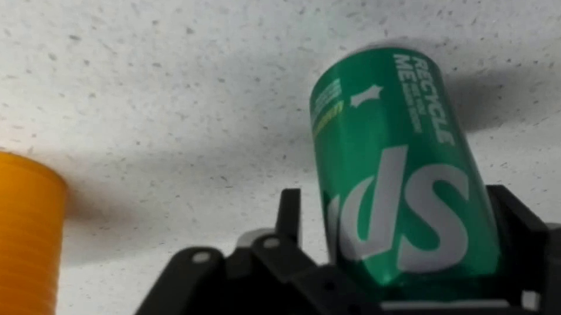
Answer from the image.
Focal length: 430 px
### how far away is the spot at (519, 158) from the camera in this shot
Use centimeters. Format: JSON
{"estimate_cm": 23.7}

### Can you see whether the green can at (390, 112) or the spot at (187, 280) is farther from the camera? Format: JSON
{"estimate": "green can at (390, 112)"}

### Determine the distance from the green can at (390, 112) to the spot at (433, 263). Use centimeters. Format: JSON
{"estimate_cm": 5.1}

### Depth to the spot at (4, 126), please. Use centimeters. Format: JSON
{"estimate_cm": 18.7}

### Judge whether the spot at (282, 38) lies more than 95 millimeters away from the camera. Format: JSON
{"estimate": true}

